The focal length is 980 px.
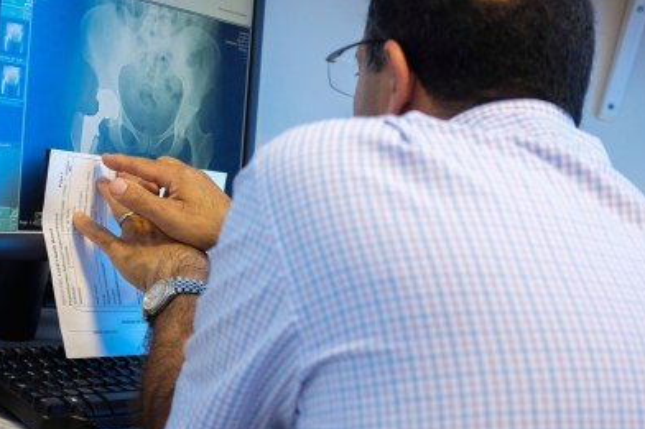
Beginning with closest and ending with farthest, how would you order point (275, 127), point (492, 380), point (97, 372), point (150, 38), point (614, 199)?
point (492, 380) → point (614, 199) → point (97, 372) → point (150, 38) → point (275, 127)

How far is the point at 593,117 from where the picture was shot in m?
1.91

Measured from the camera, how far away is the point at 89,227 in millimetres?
1059

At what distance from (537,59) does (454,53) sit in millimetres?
66

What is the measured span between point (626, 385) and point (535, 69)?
29cm

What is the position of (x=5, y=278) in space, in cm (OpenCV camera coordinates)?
(-37, 7, 112)

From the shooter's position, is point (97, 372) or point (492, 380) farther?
point (97, 372)

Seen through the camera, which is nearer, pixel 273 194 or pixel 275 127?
pixel 273 194

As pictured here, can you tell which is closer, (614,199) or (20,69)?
(614,199)

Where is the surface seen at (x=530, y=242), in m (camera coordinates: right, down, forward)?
(0.14, 0.02, 0.67)

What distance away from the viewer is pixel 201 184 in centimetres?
108

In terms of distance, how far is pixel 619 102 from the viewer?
191 cm

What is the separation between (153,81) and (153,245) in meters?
0.27

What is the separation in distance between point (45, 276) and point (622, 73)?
47.0 inches

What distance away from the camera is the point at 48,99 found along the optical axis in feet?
3.58

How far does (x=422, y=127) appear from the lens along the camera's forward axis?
28.7 inches

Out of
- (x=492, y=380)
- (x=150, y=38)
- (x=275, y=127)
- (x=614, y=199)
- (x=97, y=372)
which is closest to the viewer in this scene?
(x=492, y=380)

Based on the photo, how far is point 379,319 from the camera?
2.12 feet

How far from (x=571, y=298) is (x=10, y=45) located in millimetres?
678

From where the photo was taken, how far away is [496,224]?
670mm

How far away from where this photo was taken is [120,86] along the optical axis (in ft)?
3.87

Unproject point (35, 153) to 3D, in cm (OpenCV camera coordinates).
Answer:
(-32, -7, 108)

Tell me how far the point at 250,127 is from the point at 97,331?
416 millimetres
